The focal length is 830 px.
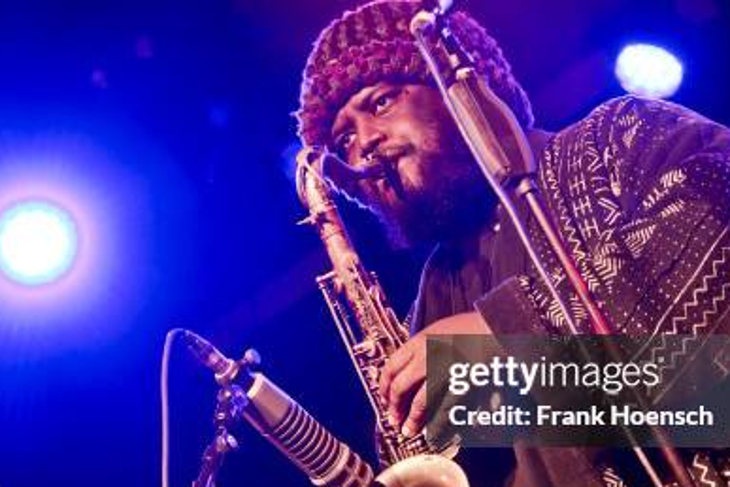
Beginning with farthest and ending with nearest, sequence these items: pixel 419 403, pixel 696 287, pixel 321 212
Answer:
pixel 321 212 → pixel 419 403 → pixel 696 287

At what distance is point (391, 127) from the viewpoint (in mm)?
3900

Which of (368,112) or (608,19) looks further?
(608,19)

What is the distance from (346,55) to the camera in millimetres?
4199

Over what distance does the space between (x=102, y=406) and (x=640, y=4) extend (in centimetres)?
392

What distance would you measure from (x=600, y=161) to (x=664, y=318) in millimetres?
750

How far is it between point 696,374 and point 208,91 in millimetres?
3936

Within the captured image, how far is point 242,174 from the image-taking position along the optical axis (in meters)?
5.25

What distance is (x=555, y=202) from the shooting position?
2.70 metres

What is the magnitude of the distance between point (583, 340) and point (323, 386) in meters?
3.12

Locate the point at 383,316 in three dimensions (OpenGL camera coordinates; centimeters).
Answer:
(9, -35, -397)

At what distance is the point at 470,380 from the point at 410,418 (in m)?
0.30

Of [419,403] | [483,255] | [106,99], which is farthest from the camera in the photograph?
[106,99]

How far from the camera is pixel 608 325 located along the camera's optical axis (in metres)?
1.74

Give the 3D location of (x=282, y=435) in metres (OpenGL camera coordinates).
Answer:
(-0.29, -0.67, -2.88)

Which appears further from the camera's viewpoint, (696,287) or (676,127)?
(676,127)

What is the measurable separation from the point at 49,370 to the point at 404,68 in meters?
2.88

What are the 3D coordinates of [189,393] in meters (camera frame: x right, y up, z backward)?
(-1.07, -0.92, -5.01)

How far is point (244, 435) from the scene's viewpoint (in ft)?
15.5

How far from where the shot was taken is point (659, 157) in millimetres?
2589

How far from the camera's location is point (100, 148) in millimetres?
5232

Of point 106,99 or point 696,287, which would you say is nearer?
point 696,287

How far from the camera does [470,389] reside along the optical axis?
2.44 metres
